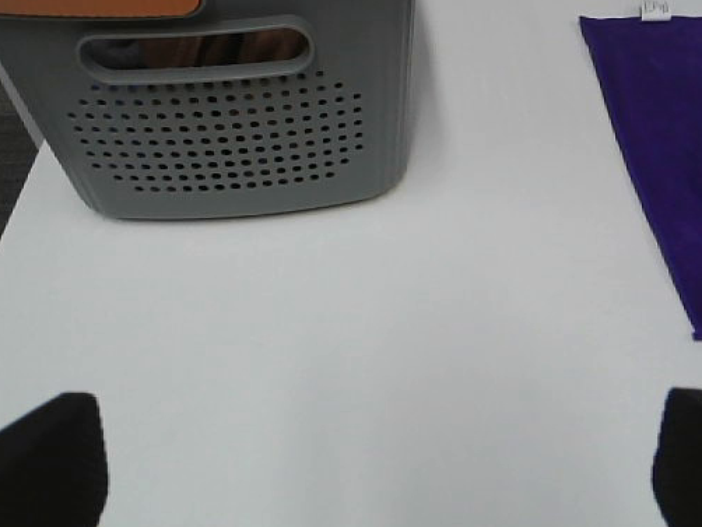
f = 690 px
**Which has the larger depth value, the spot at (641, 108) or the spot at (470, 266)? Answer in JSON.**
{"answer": "spot at (641, 108)"}

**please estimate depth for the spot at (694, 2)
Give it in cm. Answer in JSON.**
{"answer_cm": 62.6}

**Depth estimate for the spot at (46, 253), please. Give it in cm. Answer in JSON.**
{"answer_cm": 47.2}

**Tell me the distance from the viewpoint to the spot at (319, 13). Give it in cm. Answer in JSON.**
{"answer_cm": 35.5}

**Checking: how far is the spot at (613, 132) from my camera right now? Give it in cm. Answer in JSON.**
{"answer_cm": 52.2}

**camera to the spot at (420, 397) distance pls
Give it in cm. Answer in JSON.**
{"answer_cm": 39.1}

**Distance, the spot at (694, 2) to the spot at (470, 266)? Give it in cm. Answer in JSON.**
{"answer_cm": 38.3}

